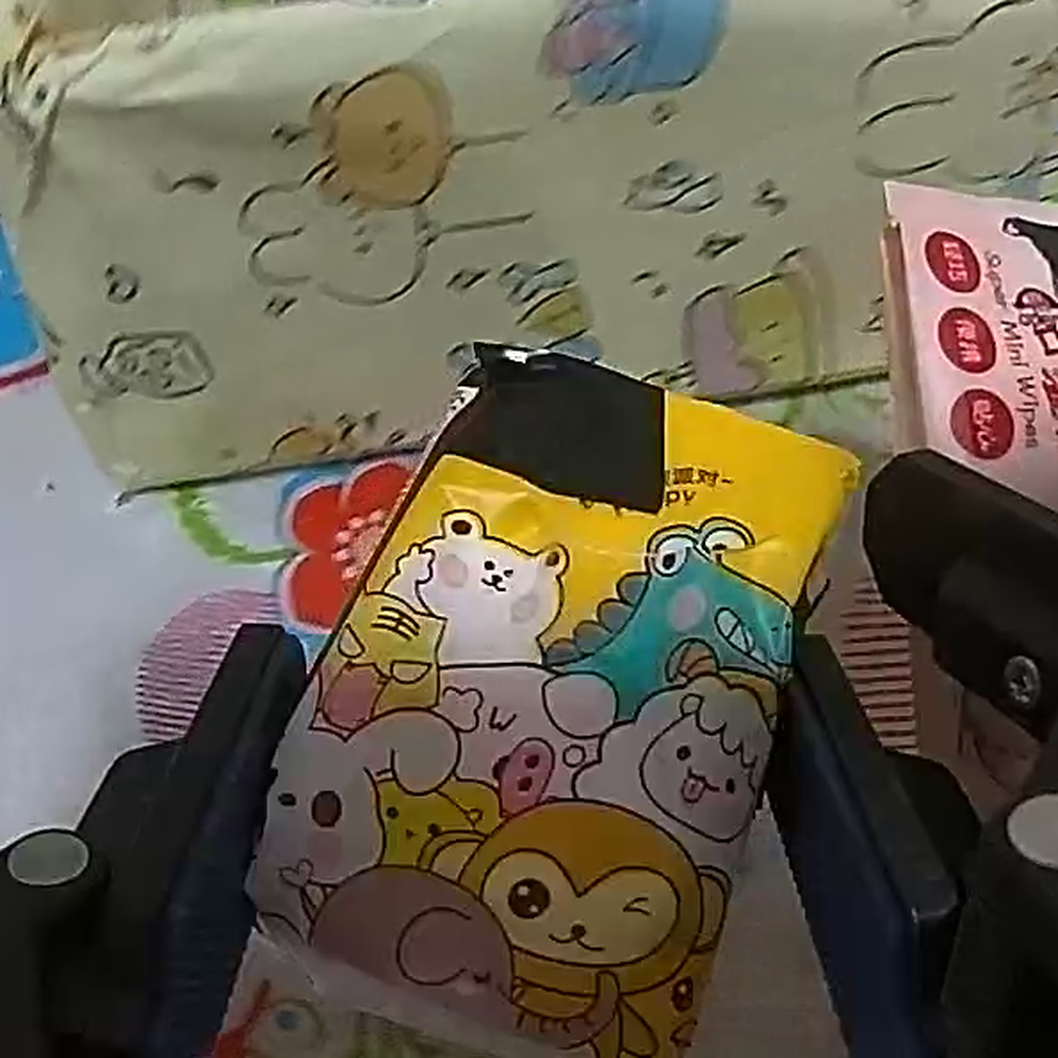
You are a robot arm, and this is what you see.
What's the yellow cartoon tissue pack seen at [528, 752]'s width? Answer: Roughly 1.7 inches.
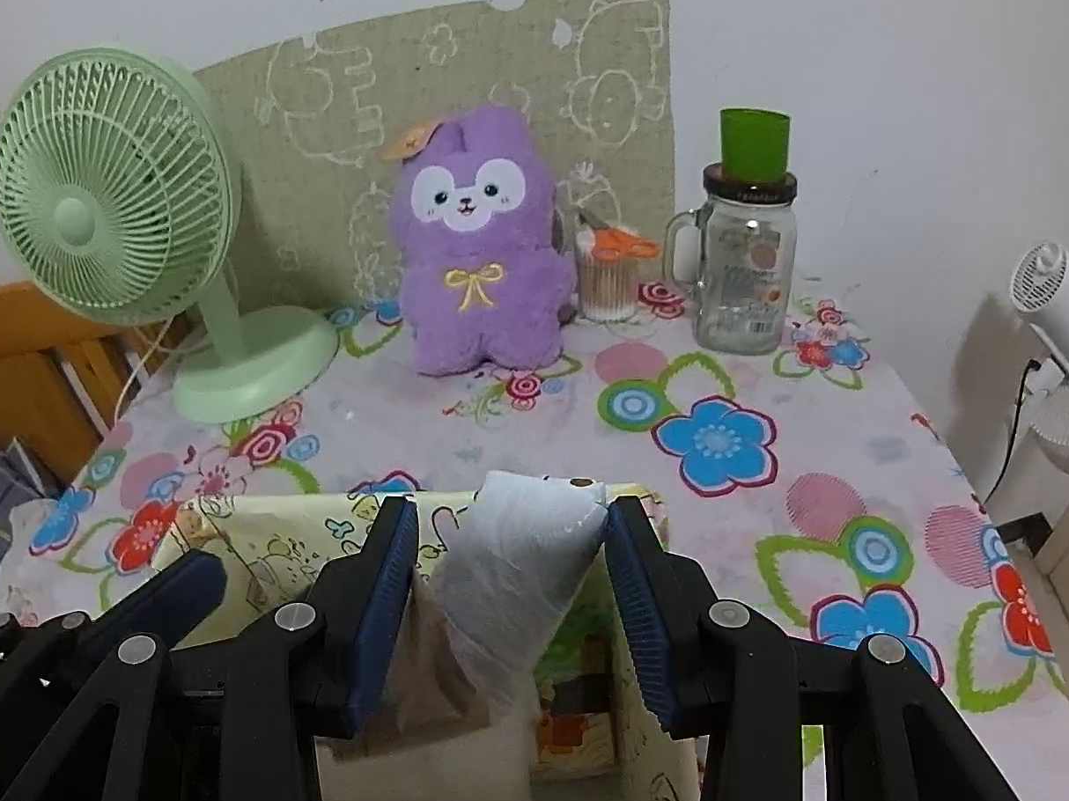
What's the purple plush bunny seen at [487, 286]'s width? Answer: Roughly 4.6 inches.
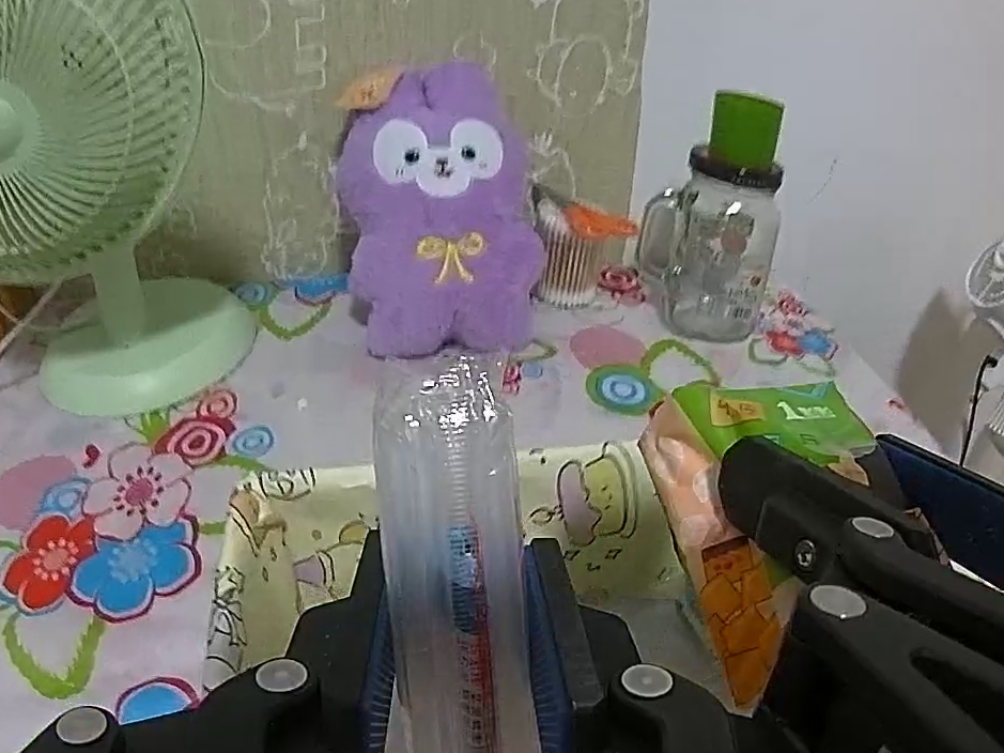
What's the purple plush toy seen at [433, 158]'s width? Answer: Roughly 4.6 inches.
